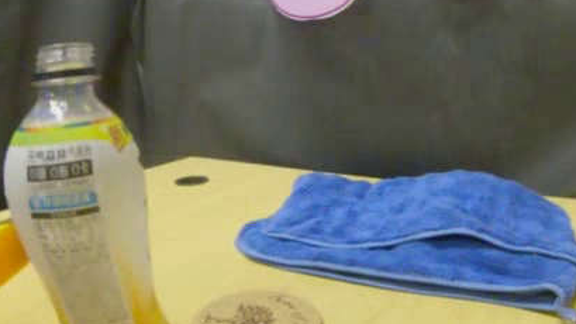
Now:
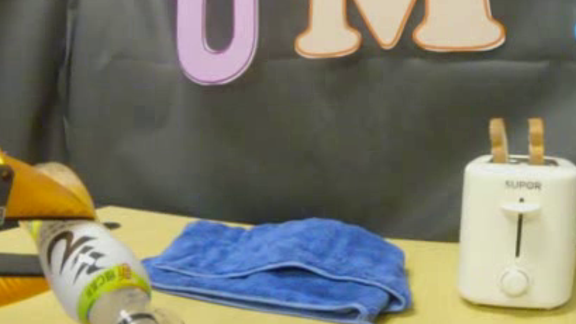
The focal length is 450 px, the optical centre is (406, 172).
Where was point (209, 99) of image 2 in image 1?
[307, 36]
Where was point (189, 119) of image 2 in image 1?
[284, 58]
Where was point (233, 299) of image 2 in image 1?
[378, 277]
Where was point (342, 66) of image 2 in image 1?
out of view
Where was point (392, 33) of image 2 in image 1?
out of view
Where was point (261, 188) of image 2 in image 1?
[373, 137]
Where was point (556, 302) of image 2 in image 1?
out of view
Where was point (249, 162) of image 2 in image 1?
[360, 108]
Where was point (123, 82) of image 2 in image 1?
[205, 23]
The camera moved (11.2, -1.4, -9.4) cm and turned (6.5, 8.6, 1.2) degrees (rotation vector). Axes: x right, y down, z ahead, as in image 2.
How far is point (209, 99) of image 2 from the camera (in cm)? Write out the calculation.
Match in image 1: (307, 36)
Lens distortion: too large to triangulate
Depth ≈ 86.6 cm
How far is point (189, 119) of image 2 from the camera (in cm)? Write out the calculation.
Match in image 1: (284, 58)
Lens distortion: too large to triangulate
Depth ≈ 88.2 cm
